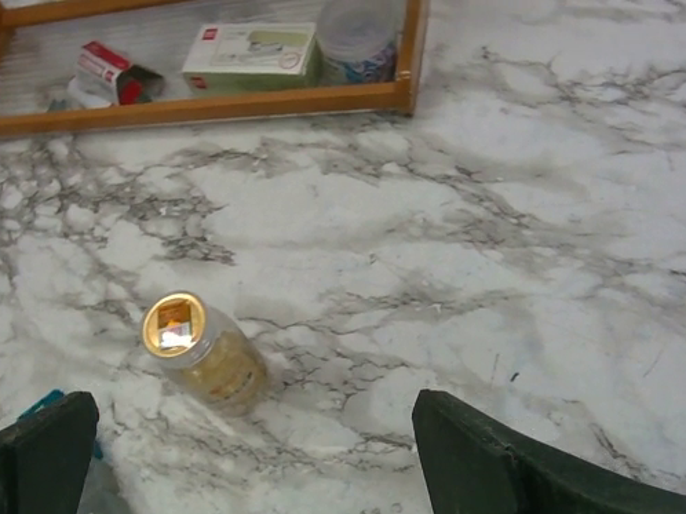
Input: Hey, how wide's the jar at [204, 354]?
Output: 4.7cm
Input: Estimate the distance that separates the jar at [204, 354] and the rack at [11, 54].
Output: 54.3cm
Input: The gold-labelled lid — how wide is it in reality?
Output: 3.6cm
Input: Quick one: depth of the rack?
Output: 61.9cm
